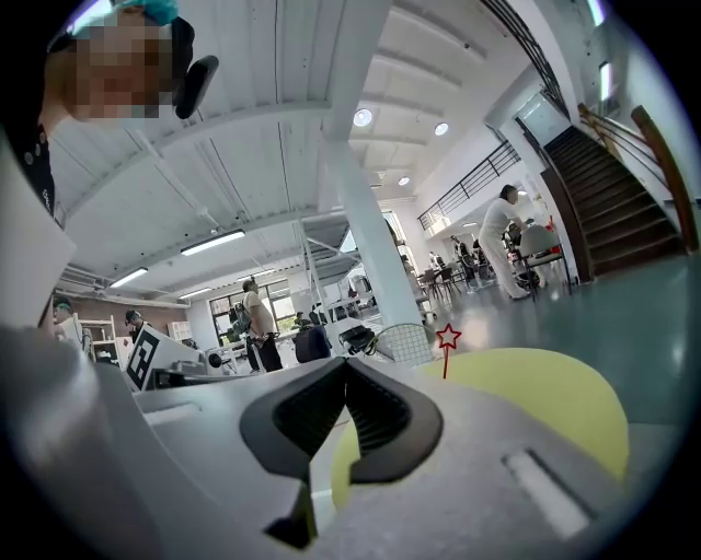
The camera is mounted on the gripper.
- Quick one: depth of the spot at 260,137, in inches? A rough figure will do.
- 52 in
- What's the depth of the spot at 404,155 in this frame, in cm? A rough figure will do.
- 608 cm
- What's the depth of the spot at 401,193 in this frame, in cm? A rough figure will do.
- 715 cm
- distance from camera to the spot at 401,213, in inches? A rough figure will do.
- 282 in
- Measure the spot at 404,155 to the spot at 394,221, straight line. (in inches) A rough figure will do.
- 118 in
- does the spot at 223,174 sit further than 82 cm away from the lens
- yes
